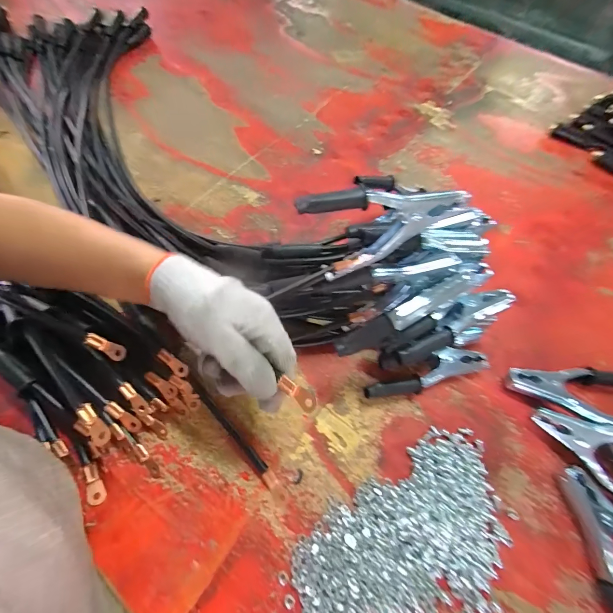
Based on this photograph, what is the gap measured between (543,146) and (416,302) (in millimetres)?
546

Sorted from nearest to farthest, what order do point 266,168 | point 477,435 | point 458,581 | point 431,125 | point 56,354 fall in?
point 458,581, point 56,354, point 477,435, point 266,168, point 431,125

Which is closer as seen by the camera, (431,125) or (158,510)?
(158,510)

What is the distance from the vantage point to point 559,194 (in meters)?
0.517

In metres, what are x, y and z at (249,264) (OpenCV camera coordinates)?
(-0.071, -0.053, 0.380)

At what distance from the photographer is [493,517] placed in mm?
296

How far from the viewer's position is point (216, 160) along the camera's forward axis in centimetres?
51.4

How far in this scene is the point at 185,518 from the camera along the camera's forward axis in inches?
11.36

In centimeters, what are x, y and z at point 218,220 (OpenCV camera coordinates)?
(-13.1, -12.8, 45.5)

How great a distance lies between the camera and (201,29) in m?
0.765

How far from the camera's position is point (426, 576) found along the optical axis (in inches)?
10.70

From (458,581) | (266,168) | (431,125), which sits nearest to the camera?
(458,581)

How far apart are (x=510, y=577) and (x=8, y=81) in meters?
1.041

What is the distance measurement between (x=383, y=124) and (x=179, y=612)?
0.733 m

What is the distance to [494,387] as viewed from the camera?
360mm

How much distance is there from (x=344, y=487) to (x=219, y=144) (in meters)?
0.552

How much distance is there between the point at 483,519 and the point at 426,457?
0.227 feet

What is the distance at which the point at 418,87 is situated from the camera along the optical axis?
0.642 m

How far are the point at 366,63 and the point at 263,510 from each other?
0.862 meters

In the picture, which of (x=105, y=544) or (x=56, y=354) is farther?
(x=56, y=354)

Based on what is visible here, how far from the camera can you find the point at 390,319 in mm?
293

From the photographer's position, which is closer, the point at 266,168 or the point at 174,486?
the point at 174,486

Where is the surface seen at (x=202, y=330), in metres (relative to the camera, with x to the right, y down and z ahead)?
(-0.078, 0.018, 0.229)
